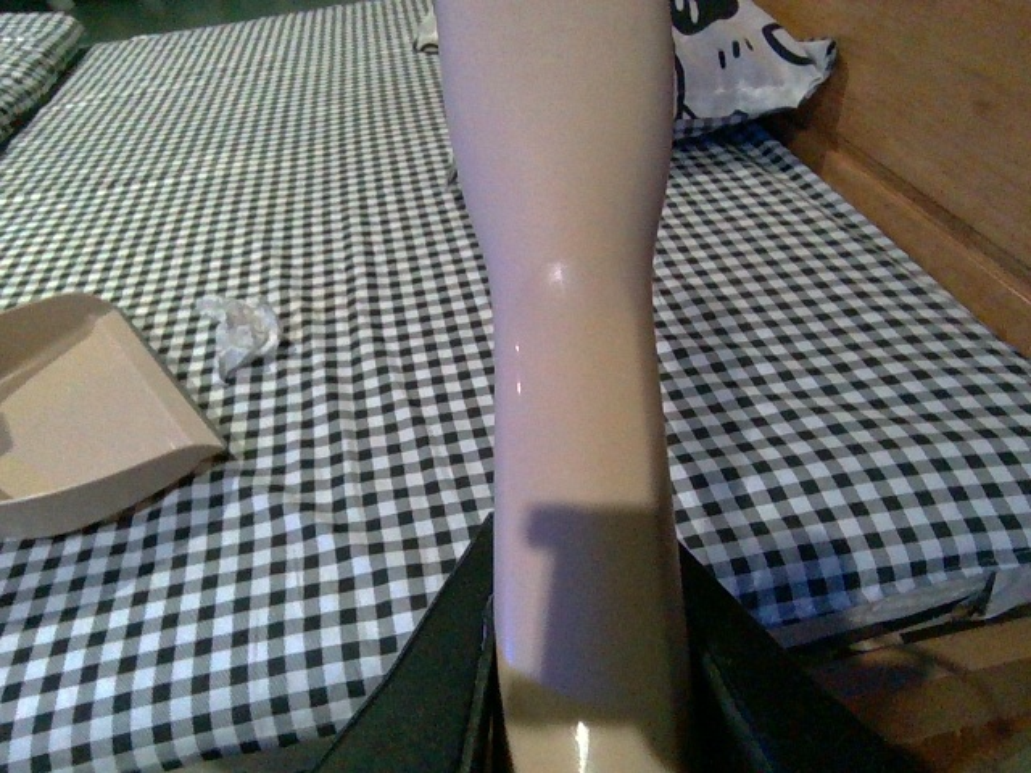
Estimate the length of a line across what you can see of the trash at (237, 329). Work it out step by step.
True span ≈ 5.4 cm
Opposite edges: (214, 338), (276, 316)
Span in pixels = √((276 − 214)² + (338 − 316)²) = 66 px
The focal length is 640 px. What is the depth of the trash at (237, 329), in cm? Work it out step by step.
Distance = focal length × true span / span in pixels = 640 × 5.4 / 66 = 52.4 cm
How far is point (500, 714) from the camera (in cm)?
7.2
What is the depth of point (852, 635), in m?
0.41
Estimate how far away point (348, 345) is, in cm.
54.9
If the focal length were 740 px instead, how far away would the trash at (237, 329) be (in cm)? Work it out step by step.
Distance = focal length × true span / span in pixels = 740 × 5.4 / 66 = 60.5 cm
